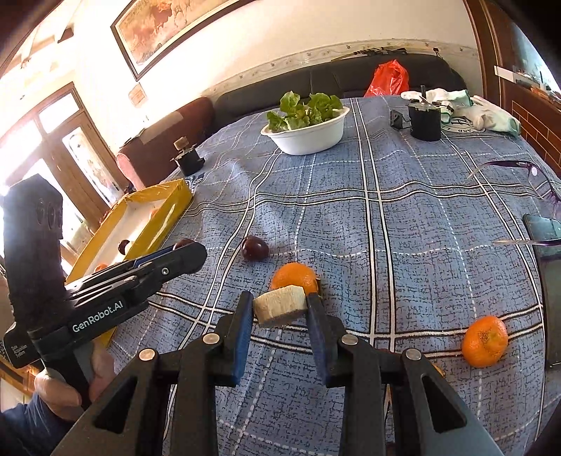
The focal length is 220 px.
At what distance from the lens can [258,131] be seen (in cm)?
51.4

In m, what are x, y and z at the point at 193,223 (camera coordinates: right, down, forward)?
(-0.129, -0.029, 0.312)

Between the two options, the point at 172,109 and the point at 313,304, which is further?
the point at 172,109

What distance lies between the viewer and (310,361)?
131 millimetres

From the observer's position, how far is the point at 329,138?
0.952 feet

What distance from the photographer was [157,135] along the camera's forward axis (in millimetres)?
1204

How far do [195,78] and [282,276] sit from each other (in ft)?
7.063

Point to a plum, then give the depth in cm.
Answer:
(254, 247), 20.1 cm

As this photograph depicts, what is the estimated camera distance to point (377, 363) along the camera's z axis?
0.061 m

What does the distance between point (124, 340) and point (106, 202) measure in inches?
129.82

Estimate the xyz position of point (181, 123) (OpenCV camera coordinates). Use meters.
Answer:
(-0.739, -0.911, 1.359)

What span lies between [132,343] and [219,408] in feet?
0.472

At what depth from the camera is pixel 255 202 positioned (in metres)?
0.278

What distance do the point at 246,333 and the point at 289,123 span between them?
12.84 inches

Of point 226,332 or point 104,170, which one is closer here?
point 226,332

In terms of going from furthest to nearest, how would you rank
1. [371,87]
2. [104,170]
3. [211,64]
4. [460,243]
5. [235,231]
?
[104,170] → [211,64] → [371,87] → [235,231] → [460,243]

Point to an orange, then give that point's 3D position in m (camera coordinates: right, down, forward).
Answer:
[295,277], at (0.012, 0.024, 0.148)

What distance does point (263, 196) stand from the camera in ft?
0.917

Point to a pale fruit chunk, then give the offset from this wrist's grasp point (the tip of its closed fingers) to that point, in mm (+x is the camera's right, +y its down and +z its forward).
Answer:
(279,305), offset (0, -3, -18)

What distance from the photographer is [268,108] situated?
1336mm

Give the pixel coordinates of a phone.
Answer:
[552, 286]
